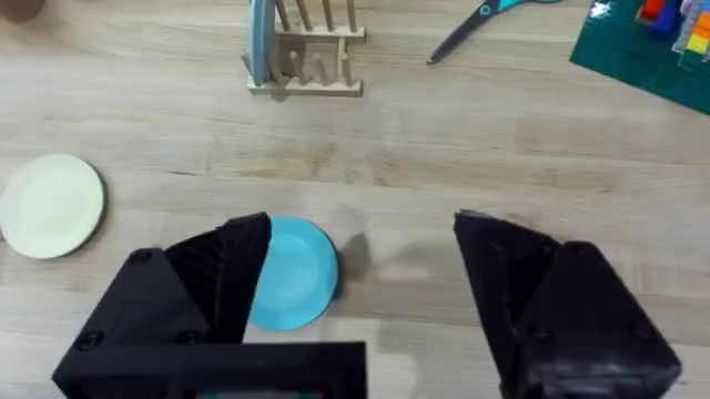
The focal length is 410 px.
What's the camera depth reading for point (653, 203)?
A: 420 millimeters
B: 285 millimeters
A
What's the camera depth reading for point (648, 165)?
A: 929 millimeters
B: 428 millimeters
B
What's the camera depth reading for point (604, 51)?
A: 1448 millimeters
B: 454 millimeters
C: 810 millimeters
B
What's the camera depth reading for point (645, 27)?
A: 454 millimeters
B: 157 millimeters
C: 267 millimeters
A
What's the camera depth reading for point (551, 124)?
A: 675 millimeters
B: 288 millimeters
C: 441 millimeters
C
What's the camera depth reading for point (254, 43)?
A: 710 millimeters
B: 361 millimeters
C: 257 millimeters
D: 506 millimeters
B
Could you estimate how far point (396, 371) is from the camera?
A: 397 millimeters
B: 614 millimeters
A
what is distance between point (396, 371) and point (551, 124)
A: 307 millimeters
B: 464 millimeters
C: 203 millimeters
A
